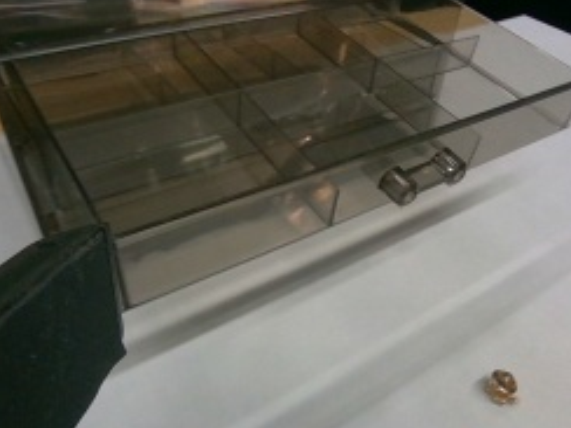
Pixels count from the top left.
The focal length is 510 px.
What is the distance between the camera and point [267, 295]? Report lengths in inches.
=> 9.4 in
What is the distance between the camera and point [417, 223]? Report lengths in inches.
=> 11.1 in
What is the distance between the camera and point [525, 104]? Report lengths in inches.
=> 7.9 in
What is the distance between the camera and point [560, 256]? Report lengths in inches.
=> 10.5 in
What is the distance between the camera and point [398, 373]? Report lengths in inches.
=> 8.2 in
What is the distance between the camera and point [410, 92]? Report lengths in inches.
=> 10.2 in
